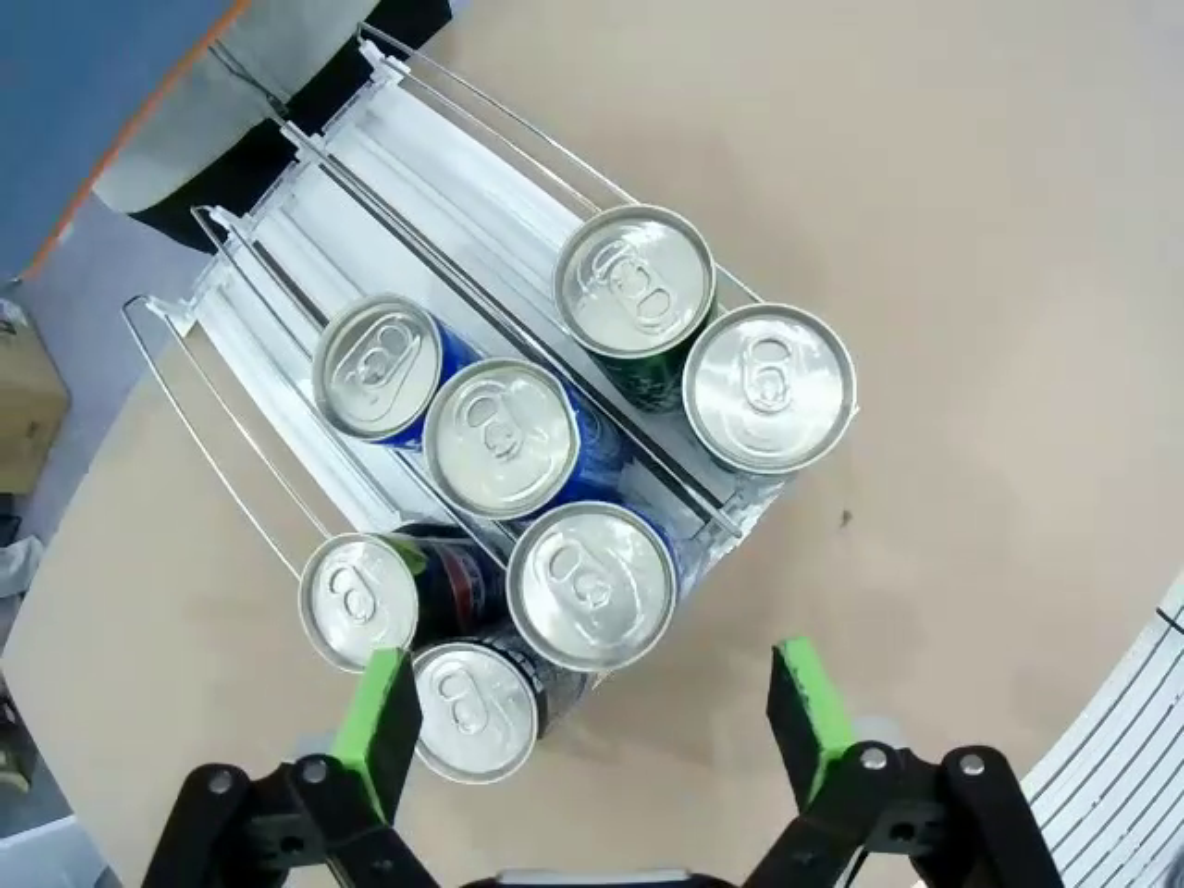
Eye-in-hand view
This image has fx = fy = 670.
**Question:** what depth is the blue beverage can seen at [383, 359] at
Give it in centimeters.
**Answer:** It's 22.1 cm away.

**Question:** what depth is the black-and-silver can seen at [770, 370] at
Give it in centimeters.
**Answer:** It's 19.4 cm away.

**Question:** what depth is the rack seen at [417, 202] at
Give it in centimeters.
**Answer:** It's 37.6 cm away.

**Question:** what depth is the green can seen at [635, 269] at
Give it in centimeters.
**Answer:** It's 20.5 cm away.

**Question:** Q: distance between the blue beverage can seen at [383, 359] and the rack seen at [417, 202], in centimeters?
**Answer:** It comes to 19.9 cm.

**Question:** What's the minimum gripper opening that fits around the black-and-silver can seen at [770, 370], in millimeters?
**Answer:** That'd be about 53 mm.

